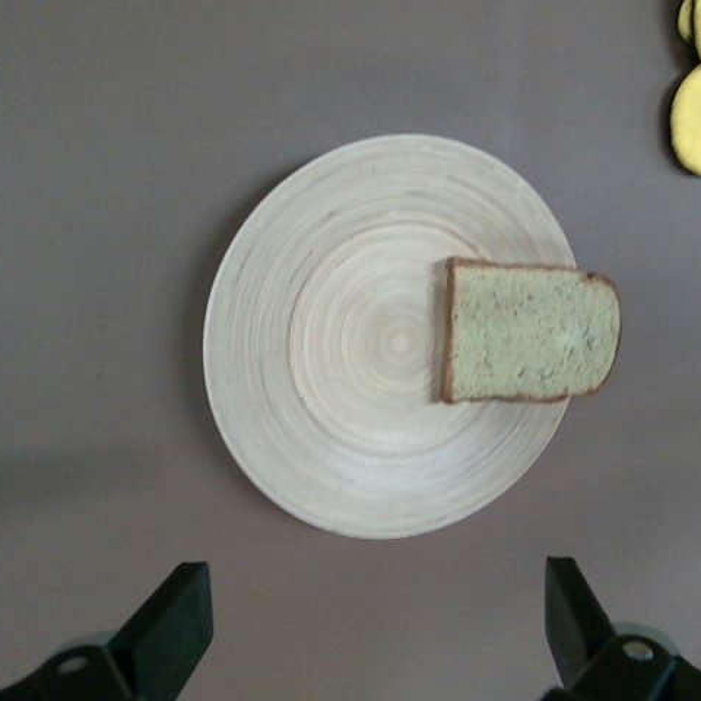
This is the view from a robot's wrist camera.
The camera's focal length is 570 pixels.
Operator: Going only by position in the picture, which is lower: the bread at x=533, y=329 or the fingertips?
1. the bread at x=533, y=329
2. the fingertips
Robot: 2.
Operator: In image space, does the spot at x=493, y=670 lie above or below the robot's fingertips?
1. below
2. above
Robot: 1.
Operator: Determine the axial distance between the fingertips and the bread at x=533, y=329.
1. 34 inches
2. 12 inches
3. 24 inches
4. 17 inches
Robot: 2.
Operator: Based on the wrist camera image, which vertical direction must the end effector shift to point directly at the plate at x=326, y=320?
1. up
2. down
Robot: 1.
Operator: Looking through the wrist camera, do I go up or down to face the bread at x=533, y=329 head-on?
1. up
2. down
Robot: 1.
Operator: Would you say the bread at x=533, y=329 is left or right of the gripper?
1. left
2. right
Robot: 2.
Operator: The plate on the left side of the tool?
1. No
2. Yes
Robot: 2.
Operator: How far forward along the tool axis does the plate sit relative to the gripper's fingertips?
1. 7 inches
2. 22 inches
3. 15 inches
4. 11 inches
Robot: 4.
